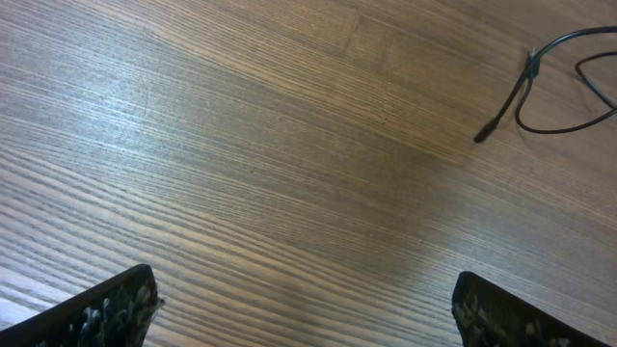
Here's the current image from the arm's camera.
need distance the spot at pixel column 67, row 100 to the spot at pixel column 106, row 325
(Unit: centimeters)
That's roughly 23.4 cm.
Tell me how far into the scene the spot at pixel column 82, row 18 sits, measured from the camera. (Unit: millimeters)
Approximately 247 mm.
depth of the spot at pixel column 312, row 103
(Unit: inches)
10.9 in, roughly.
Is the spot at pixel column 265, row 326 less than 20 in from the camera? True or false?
true
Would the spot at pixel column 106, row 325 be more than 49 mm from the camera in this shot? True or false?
true
